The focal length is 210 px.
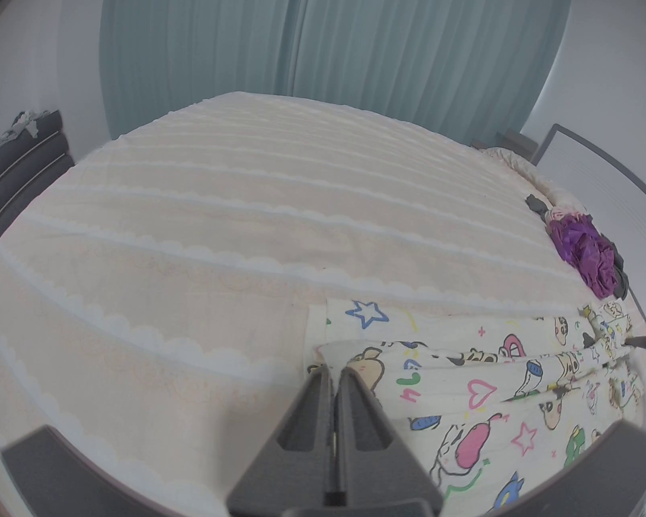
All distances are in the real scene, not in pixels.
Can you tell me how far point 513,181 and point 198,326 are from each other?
111.2cm

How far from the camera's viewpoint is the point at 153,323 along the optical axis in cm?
11.2

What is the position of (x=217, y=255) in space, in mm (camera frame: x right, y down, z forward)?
(-87, -3, 160)

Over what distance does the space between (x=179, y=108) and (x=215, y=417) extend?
1744 mm

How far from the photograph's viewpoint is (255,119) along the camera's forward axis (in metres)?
0.469

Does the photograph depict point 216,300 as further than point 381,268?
No

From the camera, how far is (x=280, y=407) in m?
0.095

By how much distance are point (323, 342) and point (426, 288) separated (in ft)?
0.342

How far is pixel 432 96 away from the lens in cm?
100.9

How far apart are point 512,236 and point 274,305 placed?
1.332ft

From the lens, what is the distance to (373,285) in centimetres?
16.1

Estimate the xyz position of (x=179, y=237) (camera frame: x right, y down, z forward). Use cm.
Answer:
(-12.9, -1.9, 16.6)

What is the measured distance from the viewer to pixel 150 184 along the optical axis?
21.7 cm

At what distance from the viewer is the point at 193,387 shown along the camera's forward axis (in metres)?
0.093

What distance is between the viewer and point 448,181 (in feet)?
1.288

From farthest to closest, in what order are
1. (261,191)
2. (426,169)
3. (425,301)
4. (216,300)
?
(426,169)
(261,191)
(425,301)
(216,300)

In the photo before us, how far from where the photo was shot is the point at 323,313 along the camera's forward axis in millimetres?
140

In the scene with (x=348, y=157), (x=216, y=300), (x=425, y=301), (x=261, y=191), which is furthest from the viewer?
(x=348, y=157)

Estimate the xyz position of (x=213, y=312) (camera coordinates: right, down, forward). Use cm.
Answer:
(-7.3, 3.6, 12.7)

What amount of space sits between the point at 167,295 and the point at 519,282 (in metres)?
0.373

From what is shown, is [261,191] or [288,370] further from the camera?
[261,191]

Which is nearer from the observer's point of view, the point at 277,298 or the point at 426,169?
the point at 277,298

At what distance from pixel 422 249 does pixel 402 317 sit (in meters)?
0.096
